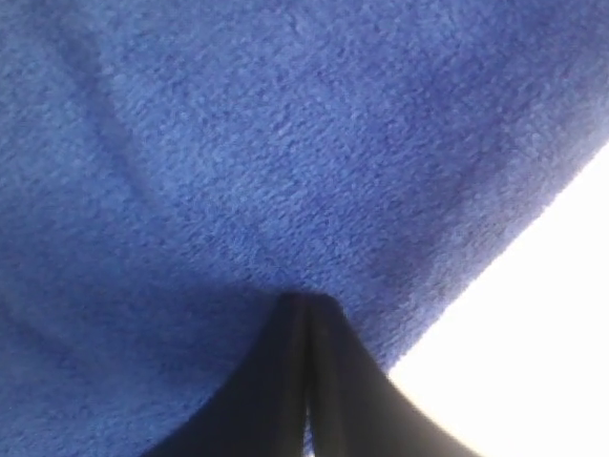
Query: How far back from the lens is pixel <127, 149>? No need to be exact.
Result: ~99mm
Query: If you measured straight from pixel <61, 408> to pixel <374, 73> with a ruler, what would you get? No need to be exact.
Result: ~96mm
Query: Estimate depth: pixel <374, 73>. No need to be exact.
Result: ~103mm
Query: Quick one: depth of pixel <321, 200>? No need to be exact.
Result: ~109mm
